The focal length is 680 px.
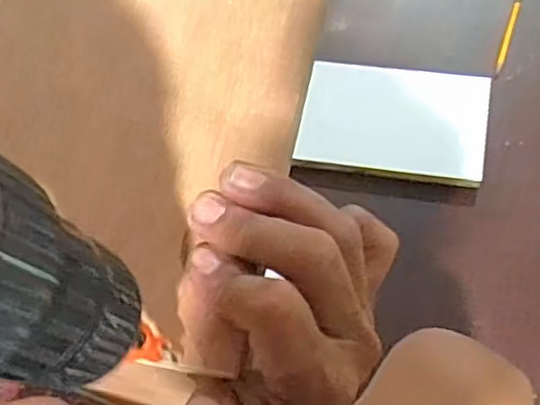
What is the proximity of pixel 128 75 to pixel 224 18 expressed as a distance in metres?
0.047

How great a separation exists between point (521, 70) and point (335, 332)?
2.406 feet

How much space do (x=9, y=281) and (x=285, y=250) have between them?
0.120 metres

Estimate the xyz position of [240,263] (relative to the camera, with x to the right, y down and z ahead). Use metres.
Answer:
(-0.010, 0.021, 0.238)

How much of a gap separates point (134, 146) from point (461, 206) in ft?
2.015

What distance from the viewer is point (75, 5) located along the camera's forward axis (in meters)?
0.301

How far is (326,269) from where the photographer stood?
23.0 cm

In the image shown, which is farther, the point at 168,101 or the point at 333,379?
the point at 168,101

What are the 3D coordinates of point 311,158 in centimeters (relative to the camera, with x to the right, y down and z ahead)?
(5.2, -5.5, 84.6)

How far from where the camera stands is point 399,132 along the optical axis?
83.8cm

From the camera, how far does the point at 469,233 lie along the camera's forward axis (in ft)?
2.637

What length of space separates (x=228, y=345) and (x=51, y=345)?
0.097 meters

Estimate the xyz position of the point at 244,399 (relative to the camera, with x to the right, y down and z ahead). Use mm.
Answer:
(-9, 70, 236)

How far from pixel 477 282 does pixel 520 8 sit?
1.267ft

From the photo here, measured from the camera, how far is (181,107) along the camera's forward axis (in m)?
0.276

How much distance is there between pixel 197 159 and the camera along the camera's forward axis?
0.266m

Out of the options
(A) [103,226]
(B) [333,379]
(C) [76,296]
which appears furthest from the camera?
(A) [103,226]

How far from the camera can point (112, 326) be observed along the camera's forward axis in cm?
16.3

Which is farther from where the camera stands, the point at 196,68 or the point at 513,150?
the point at 513,150

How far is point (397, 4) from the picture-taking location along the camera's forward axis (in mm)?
933

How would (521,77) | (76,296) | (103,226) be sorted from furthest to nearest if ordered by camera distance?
(521,77)
(103,226)
(76,296)

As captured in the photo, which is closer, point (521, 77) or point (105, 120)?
point (105, 120)

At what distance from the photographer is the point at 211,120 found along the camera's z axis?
272 mm
